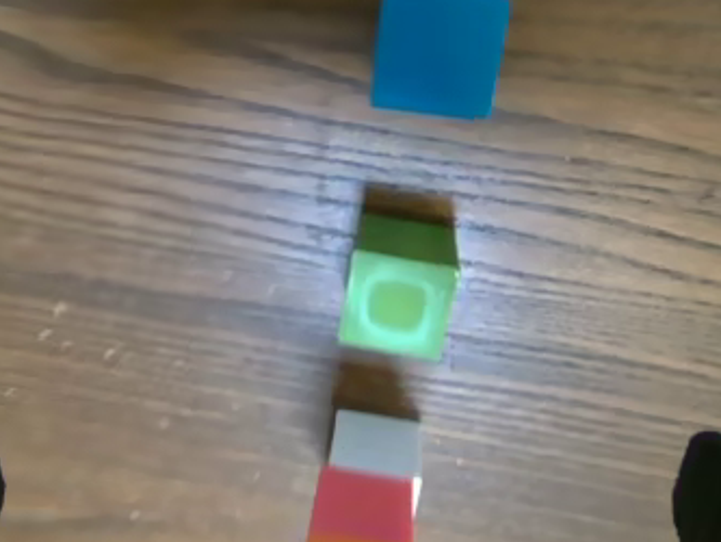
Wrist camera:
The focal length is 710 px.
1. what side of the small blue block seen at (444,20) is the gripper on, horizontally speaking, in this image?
left
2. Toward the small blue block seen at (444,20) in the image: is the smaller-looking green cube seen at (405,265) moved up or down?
up
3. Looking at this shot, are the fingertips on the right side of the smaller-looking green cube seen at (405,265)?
no
